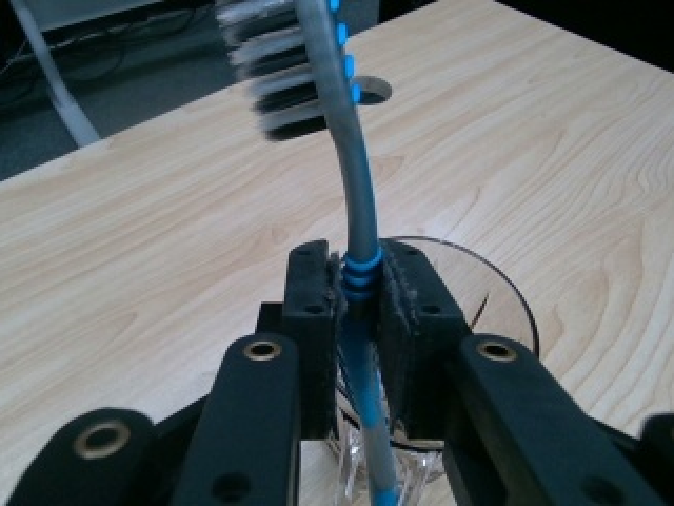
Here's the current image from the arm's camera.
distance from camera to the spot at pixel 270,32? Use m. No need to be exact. ~0.08m.
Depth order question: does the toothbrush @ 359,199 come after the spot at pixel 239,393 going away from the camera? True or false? True.
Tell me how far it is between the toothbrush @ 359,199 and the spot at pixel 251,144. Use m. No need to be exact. ~0.30m.
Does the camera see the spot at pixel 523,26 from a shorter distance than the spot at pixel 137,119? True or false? True.
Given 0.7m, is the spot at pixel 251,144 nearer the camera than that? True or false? True.
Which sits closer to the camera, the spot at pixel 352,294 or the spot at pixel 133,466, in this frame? The spot at pixel 133,466.
